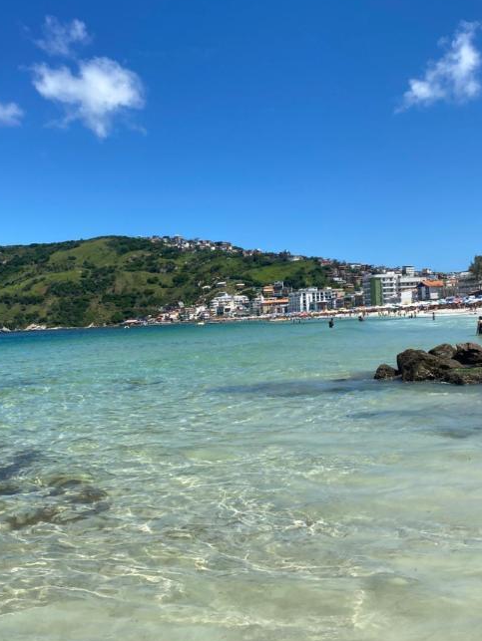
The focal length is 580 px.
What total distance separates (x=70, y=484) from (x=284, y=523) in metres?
3.68

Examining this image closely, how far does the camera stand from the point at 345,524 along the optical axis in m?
6.26

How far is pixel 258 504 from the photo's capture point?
7160 millimetres

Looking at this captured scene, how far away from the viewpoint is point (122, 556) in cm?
580

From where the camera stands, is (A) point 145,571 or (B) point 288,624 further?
(A) point 145,571

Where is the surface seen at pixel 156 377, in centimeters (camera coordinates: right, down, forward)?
(-368, 251, 2547)

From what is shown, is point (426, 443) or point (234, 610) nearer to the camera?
point (234, 610)

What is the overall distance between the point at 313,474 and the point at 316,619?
165 inches

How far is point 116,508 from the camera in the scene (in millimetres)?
7375

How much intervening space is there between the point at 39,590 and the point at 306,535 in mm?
2605

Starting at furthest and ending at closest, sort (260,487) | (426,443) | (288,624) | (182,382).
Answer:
(182,382) → (426,443) → (260,487) → (288,624)

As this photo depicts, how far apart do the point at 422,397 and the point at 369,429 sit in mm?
4461

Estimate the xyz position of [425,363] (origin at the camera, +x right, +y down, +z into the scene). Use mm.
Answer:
(6058, 1431, 18899)

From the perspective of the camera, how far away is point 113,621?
4.47 metres

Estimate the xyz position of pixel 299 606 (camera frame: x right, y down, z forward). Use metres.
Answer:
(0.45, 2.21, 4.45)

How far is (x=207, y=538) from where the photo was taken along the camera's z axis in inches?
243

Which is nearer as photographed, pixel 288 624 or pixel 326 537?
pixel 288 624

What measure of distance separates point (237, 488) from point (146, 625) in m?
3.60

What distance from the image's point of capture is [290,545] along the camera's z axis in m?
5.79

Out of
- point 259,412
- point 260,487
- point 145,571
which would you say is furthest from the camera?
point 259,412

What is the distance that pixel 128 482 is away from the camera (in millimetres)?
8534

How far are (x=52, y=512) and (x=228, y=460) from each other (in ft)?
10.3

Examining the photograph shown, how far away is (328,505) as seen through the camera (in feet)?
22.7
